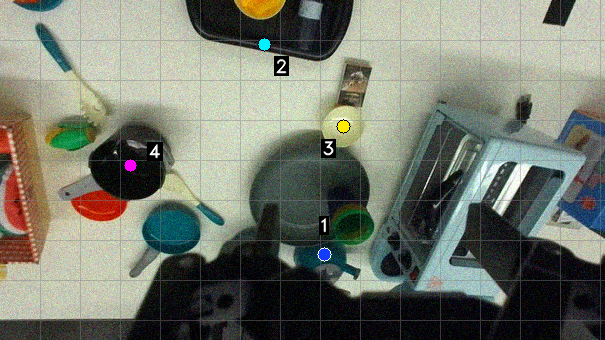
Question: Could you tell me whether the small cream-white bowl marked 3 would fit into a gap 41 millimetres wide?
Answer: nope

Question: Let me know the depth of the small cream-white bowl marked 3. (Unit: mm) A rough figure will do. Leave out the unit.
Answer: 657

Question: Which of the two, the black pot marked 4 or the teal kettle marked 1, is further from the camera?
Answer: teal kettle

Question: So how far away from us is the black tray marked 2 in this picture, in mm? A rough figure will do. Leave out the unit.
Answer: 565

